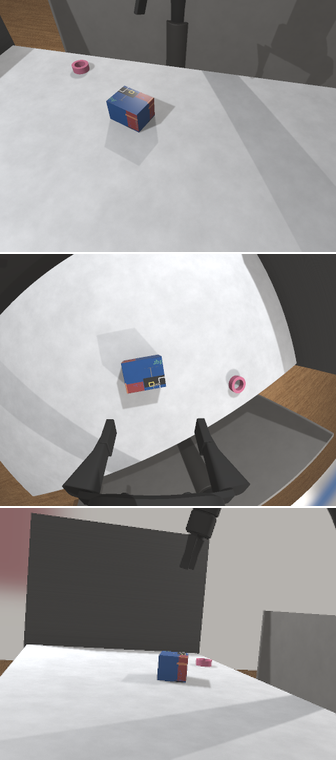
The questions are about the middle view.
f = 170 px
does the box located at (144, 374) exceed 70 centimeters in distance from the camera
no
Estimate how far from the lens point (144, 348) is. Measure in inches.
The depth is 15.5 inches.
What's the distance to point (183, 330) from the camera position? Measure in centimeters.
I'd say 40.1 centimeters.
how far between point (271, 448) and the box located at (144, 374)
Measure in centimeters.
Approximately 59.1 centimeters.
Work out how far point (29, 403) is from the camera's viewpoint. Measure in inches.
Looks like 14.3 inches.
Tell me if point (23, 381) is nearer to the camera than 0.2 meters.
no
